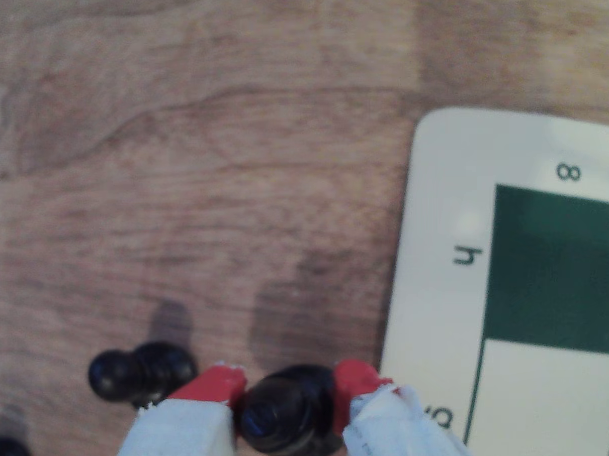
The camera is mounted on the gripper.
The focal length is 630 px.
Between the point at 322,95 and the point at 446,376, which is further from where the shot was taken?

The point at 322,95

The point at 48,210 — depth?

About 16.4 cm

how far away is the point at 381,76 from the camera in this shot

About 15.6 cm

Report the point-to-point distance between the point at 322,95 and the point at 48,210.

About 8.2 cm

